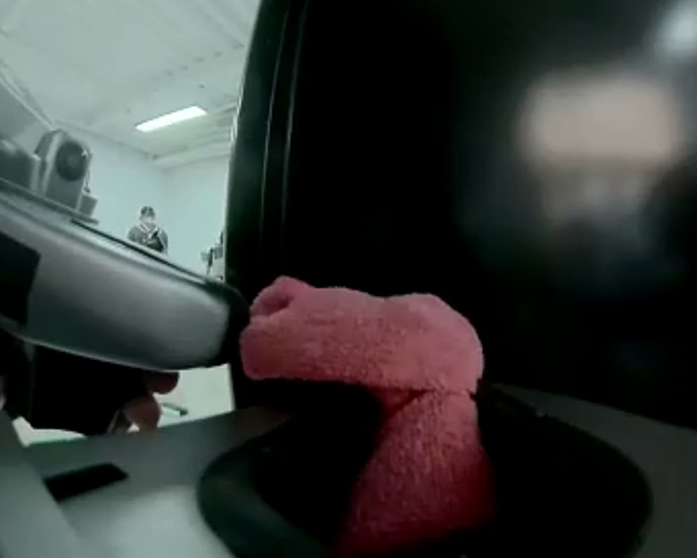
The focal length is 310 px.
| pixel 166,199 vs pixel 223,131 closest | pixel 223,131 |
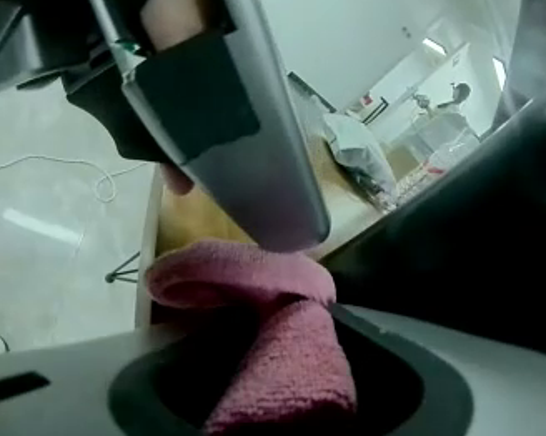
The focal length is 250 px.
| pixel 355,92 vs pixel 510,84 closest | pixel 510,84 |
